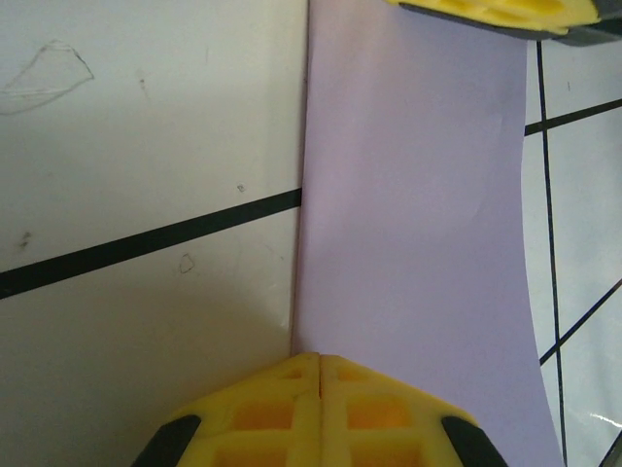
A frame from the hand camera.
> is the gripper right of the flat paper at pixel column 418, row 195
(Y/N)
N.
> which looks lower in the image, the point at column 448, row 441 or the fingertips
The point at column 448, row 441.
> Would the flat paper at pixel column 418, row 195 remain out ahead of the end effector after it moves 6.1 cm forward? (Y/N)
N.
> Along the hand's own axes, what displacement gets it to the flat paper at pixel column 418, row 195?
3.1 cm to the right, then 3.3 cm up, then 3.8 cm forward.
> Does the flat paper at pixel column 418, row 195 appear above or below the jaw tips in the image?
Above.
